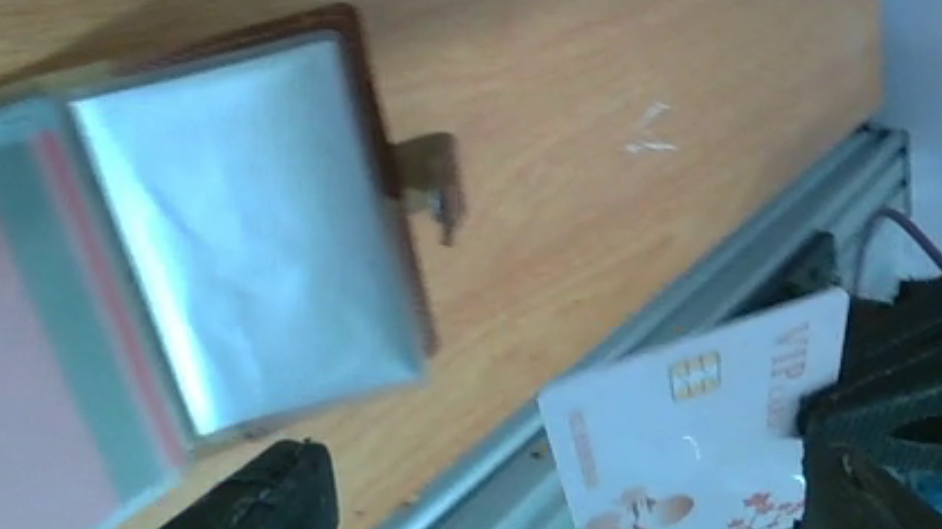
How far forward, along the gripper's axis, is the pale VIP card located at (672, 440) from the tips of the jaws? In cm, please. Just the number. 5
How far is the pale VIP card located at (672, 440) displaced sideways from the gripper fingers? In cm, please. Just the number. Count right as positive. 2
